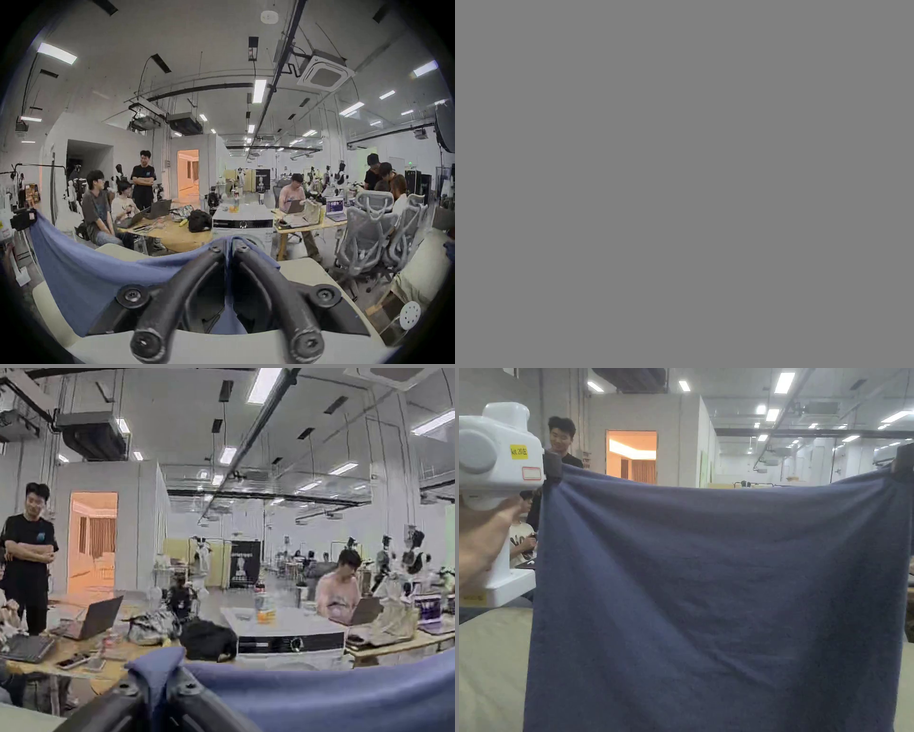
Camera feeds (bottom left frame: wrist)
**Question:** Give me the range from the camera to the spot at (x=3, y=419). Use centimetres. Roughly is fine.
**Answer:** 366 cm

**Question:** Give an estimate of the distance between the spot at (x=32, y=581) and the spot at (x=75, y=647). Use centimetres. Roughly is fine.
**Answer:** 109 cm

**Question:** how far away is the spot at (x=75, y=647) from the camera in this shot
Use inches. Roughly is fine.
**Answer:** 45 in

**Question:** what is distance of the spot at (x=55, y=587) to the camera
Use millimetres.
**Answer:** 5336 mm

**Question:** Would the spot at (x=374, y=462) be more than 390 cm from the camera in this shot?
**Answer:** yes

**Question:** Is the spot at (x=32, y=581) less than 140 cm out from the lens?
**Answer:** no

